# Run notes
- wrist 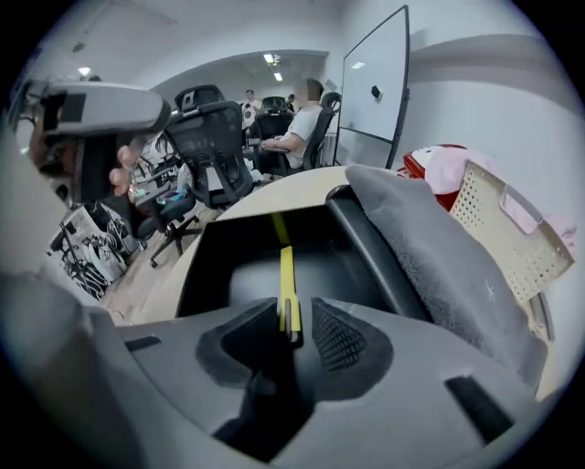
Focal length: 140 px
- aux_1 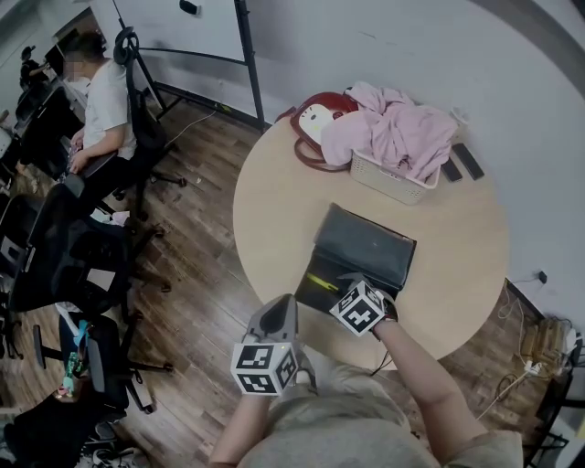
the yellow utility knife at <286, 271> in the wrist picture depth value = 13.1 cm
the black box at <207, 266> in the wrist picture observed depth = 11.3 cm
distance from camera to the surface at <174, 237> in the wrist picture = 102.9 cm
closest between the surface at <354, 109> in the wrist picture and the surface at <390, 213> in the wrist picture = the surface at <390, 213> in the wrist picture
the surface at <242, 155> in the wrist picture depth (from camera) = 81.2 cm
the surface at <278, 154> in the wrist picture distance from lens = 112.0 cm
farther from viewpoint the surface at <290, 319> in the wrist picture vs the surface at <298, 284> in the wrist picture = the surface at <298, 284> in the wrist picture
